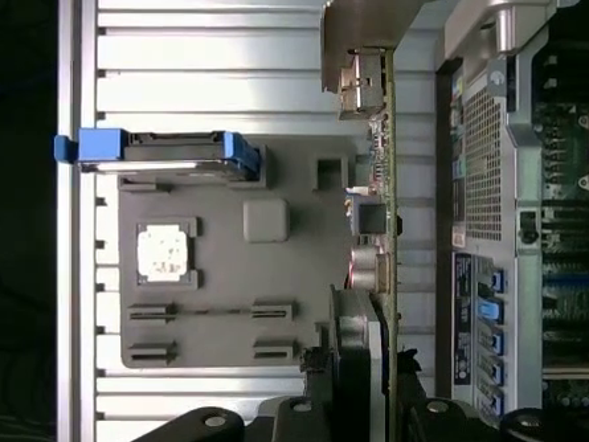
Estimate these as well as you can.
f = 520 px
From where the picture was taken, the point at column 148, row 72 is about 19.5 inches away.
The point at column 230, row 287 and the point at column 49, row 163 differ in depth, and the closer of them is the point at column 230, row 287.
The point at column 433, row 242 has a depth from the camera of 18.8 inches.
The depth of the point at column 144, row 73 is 19.5 inches.
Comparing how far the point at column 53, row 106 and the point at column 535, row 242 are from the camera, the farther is the point at column 53, row 106.
